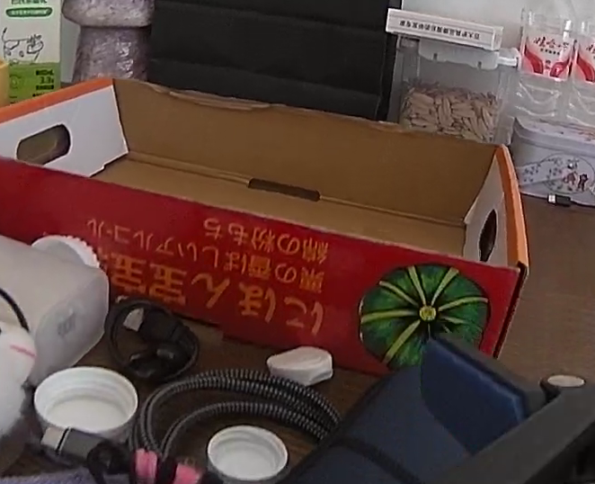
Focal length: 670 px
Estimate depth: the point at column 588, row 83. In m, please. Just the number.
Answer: 0.643
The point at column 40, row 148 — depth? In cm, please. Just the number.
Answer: 45.7
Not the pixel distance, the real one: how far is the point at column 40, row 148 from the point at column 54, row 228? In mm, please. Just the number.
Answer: 154
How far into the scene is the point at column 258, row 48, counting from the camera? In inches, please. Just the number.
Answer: 26.1
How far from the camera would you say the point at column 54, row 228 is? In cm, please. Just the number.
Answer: 32.9
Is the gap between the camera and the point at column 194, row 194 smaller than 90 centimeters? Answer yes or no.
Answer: yes
